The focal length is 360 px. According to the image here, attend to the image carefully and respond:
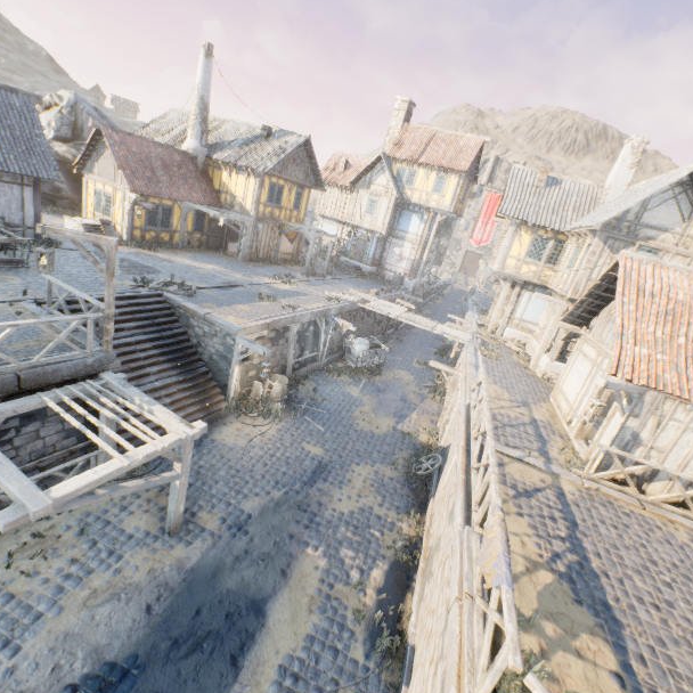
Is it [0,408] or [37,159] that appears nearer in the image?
[0,408]

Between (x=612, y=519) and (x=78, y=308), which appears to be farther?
(x=78, y=308)

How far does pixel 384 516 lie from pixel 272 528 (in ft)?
11.4

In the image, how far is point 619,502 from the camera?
9.34m

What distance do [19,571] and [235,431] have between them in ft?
21.4

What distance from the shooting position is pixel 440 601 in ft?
22.8

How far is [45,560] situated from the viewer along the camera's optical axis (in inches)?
306

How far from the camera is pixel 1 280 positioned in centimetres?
1207

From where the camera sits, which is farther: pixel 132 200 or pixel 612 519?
pixel 132 200

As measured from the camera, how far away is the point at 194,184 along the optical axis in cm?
2364

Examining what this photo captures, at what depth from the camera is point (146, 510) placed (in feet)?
31.1

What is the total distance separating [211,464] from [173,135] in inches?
1011

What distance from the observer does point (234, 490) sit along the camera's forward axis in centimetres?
1079

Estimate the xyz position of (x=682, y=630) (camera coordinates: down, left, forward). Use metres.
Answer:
(4.81, -5.69, 6.19)

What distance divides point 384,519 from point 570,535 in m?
5.18

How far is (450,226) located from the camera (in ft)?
208

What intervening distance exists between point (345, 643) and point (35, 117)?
22517 millimetres

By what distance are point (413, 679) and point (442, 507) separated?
389 cm

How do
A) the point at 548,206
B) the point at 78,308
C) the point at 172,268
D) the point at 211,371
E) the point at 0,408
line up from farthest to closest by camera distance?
the point at 548,206 → the point at 172,268 → the point at 211,371 → the point at 78,308 → the point at 0,408

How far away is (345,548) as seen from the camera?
32.6ft

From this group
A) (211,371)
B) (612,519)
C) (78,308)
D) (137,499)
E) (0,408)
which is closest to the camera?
(0,408)

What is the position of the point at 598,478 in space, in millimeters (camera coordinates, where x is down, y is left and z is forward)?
(3529, -6798, 9784)

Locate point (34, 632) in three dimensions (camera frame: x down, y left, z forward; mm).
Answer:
(5105, 5573, 6710)
